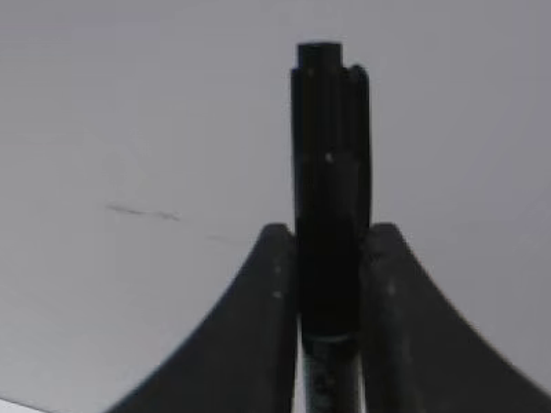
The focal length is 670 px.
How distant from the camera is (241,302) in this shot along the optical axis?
94 millimetres

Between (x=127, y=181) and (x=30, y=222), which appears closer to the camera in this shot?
(x=127, y=181)

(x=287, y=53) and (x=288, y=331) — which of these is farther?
(x=287, y=53)

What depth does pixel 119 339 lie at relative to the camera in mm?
435

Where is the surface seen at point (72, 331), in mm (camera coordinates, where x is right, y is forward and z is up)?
(-125, 446, -76)

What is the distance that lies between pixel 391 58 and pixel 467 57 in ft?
0.111

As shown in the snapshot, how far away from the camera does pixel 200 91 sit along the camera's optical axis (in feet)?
1.089

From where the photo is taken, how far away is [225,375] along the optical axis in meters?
0.078

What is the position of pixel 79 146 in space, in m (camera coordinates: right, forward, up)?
(-0.105, 0.375, 0.033)

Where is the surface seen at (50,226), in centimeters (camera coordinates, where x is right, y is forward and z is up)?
(-13.0, 41.2, -1.1)

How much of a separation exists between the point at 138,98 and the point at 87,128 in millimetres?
39

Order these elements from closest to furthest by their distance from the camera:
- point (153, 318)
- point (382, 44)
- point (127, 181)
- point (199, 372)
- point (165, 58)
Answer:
point (199, 372) < point (382, 44) < point (165, 58) < point (127, 181) < point (153, 318)

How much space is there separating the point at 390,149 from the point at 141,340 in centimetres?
20.6

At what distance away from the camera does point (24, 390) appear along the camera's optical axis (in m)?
0.487

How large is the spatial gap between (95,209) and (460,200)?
8.04 inches

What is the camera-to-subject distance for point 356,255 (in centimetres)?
11.6

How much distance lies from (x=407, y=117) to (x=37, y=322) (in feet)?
0.923

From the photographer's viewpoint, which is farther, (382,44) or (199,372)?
(382,44)

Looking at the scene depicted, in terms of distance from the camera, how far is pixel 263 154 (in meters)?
0.338

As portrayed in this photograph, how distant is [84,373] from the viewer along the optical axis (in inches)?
18.21

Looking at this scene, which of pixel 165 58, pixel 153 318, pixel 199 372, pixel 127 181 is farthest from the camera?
pixel 153 318

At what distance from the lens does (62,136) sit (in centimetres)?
37.6

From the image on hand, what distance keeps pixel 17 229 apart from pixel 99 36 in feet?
0.464
